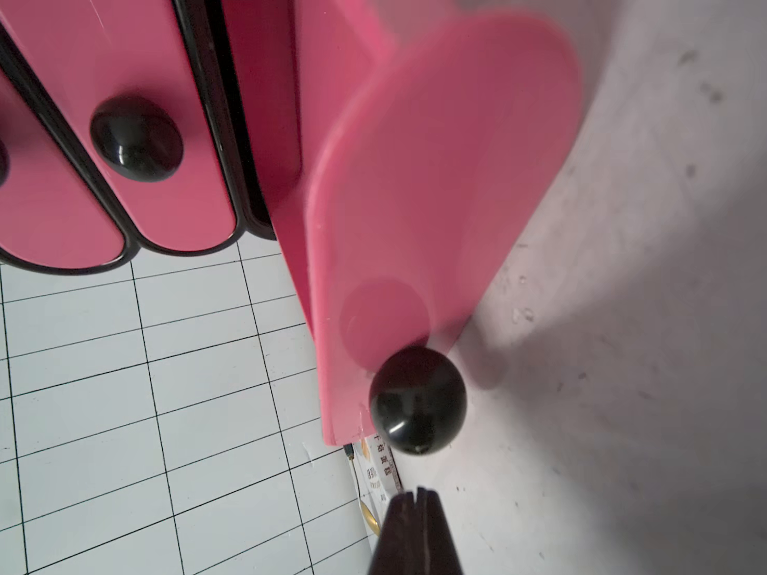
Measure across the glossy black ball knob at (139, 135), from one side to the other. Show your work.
Real size ≈ 3.0 cm
Edges: (109, 166), (164, 111)
Size in the image = √((164 - 109)² + (166 - 111)²) = 78 px
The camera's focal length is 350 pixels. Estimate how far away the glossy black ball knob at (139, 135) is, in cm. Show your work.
Depth = focal length × real size / size in the image = 350 × 3.0 / 78 = 13.5 cm
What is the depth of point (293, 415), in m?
0.60
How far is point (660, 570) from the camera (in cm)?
7.1
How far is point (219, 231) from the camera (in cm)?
22.2
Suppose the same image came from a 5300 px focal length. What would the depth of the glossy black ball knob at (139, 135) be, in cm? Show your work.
Depth = focal length × real size / size in the image = 5300 × 3.0 / 78 = 203.8 cm
